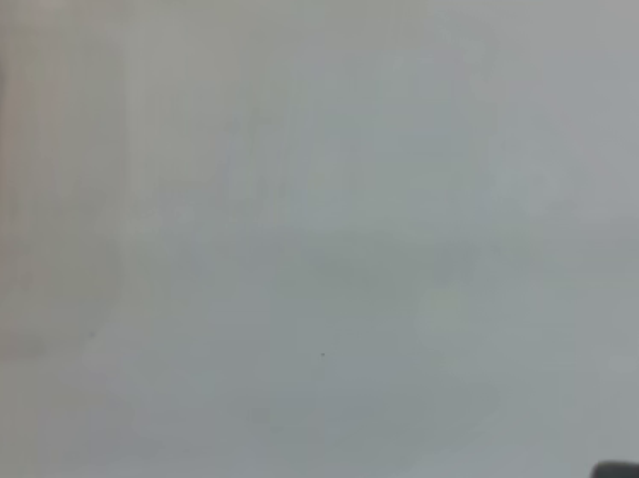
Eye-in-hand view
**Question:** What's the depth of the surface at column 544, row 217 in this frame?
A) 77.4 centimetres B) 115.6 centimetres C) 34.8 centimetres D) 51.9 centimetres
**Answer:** D

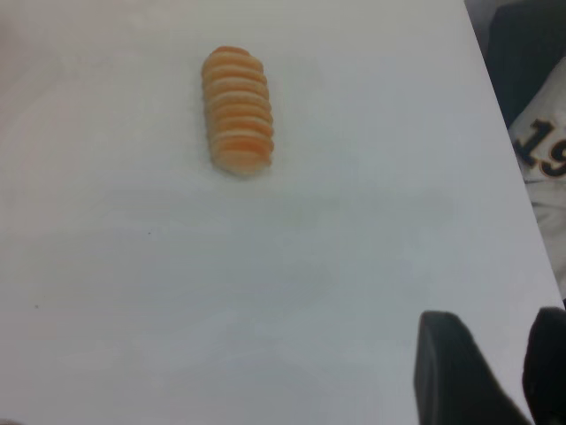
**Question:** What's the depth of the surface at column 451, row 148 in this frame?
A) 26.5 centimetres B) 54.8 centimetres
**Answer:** B

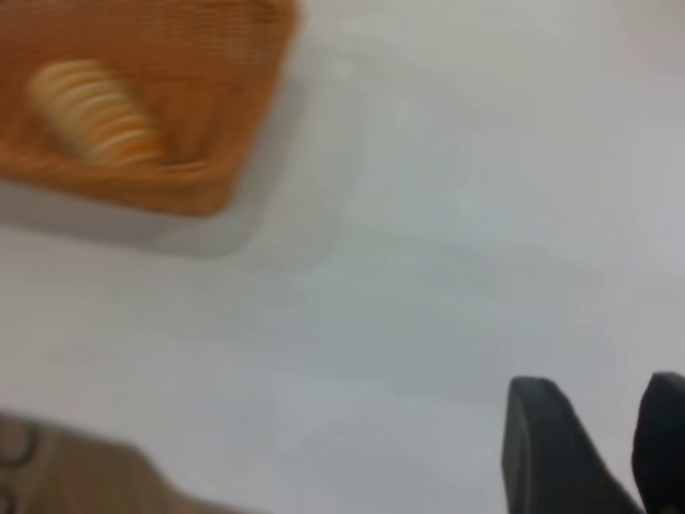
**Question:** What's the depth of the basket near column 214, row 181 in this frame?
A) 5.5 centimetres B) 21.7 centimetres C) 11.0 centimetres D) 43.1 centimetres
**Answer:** D

